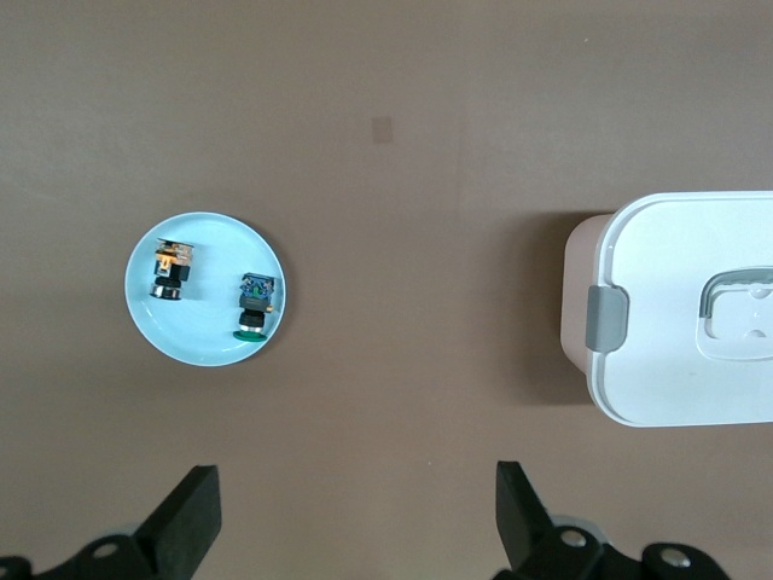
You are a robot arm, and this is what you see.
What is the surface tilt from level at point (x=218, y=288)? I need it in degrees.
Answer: ~1°
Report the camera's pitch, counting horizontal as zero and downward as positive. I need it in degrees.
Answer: ~80°
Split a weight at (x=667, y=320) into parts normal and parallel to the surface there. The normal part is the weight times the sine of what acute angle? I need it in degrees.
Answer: ~90°
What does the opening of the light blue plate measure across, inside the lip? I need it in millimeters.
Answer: ~171 mm
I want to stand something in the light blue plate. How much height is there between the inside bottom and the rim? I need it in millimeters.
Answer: ~16 mm
